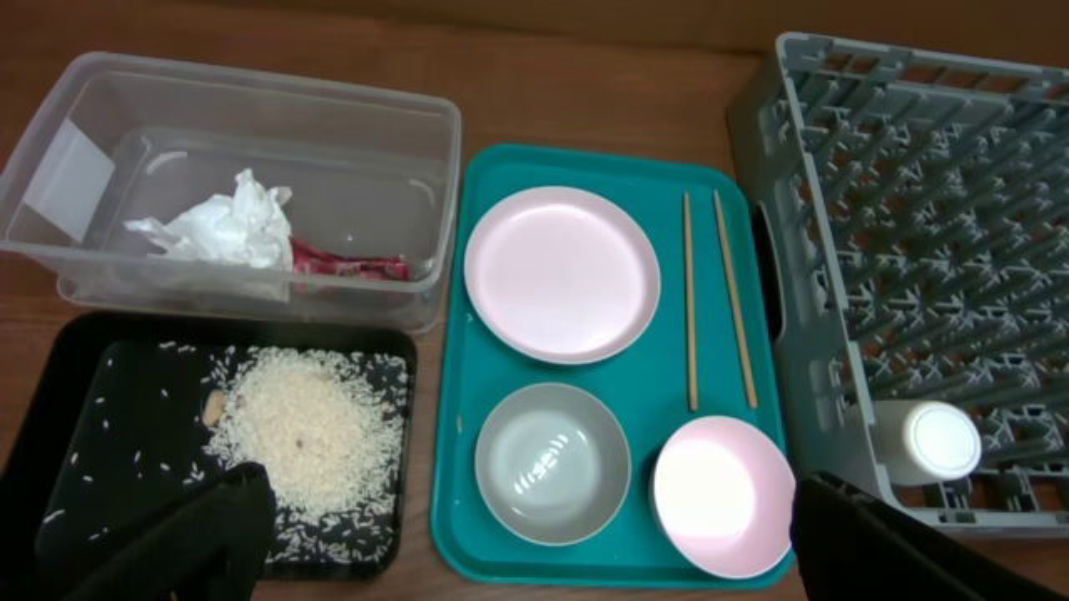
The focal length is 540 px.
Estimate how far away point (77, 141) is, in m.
0.433
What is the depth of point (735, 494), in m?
0.458
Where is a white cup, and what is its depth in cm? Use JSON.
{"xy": [926, 436], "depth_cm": 40.0}
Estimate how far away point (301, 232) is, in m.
0.505
